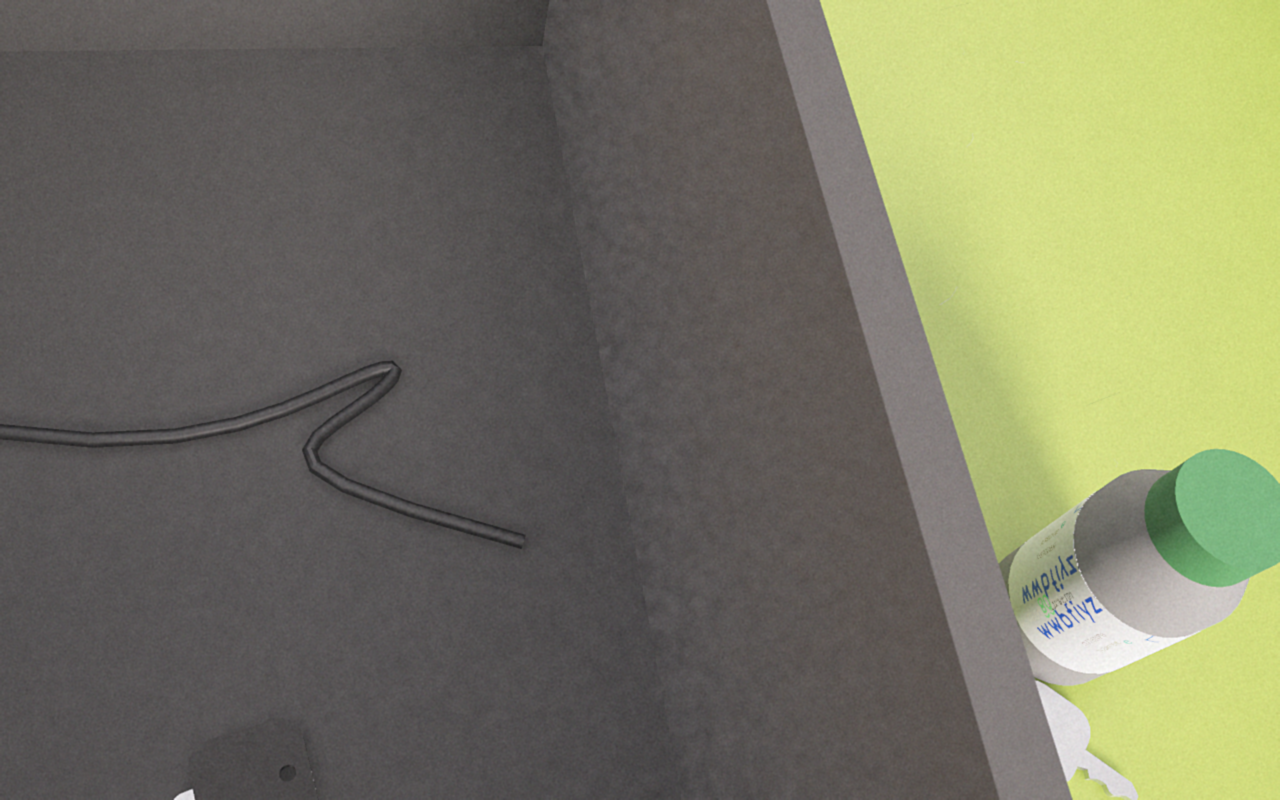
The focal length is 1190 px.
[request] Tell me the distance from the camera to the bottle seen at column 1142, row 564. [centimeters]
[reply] 28.4
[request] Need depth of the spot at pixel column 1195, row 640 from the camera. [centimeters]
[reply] 35.6
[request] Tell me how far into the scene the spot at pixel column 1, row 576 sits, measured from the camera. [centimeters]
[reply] 29.9
